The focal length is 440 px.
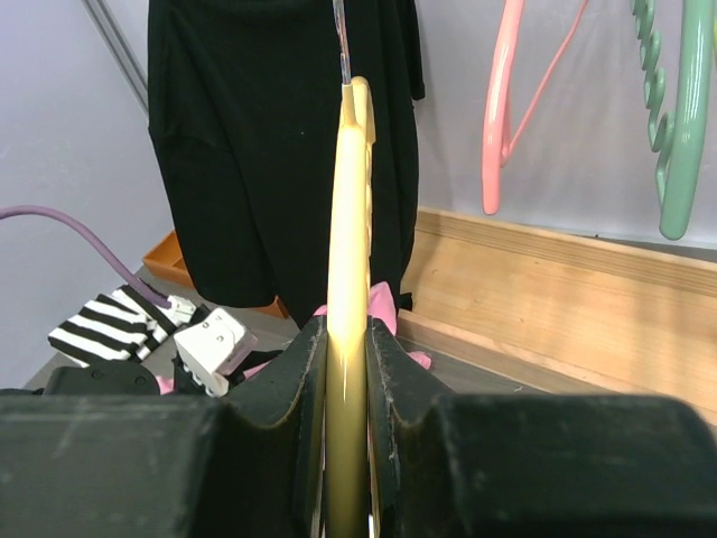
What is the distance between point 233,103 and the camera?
381mm

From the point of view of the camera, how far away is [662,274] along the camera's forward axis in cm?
59.7

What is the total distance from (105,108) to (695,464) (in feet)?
3.395

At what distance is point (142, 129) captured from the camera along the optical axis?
3.084ft

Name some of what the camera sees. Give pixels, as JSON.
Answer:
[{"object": "hanger", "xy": [348, 224]}]

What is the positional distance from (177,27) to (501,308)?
52.5 centimetres

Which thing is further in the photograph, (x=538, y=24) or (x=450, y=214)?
(x=450, y=214)

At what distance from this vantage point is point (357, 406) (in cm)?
11.4

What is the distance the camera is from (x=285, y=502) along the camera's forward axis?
0.209 ft

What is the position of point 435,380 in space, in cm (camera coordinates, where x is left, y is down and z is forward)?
(-1.7, 2.2, 8.9)

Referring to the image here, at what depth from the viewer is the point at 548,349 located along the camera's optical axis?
58.1cm

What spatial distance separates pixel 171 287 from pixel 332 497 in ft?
2.698

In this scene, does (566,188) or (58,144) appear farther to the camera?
(58,144)

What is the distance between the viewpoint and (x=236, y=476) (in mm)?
45

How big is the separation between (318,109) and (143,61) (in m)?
0.608

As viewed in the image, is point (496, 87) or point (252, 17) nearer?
point (496, 87)

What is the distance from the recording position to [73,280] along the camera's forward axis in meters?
0.855

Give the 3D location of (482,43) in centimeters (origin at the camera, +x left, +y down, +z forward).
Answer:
(-18.0, -32.0, 60.5)
